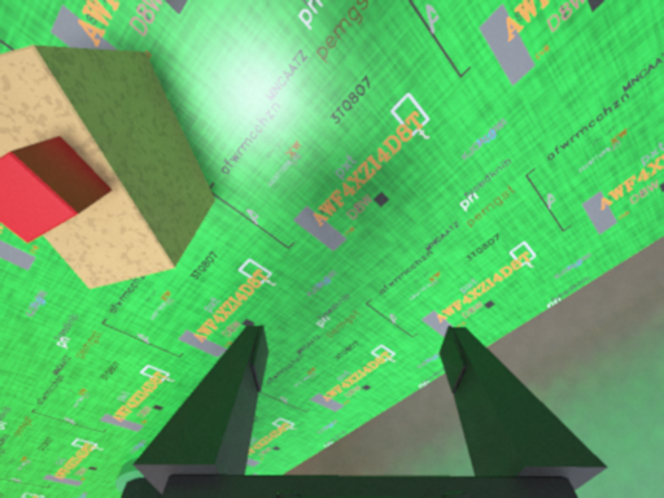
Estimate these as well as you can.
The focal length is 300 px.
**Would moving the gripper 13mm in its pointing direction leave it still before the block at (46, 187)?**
Yes.

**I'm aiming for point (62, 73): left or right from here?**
Left.

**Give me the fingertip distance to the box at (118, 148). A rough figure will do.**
134mm.

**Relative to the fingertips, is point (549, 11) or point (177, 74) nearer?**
Point (177, 74).

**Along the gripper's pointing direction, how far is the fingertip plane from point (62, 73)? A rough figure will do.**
63mm.

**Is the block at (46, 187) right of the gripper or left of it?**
Left.

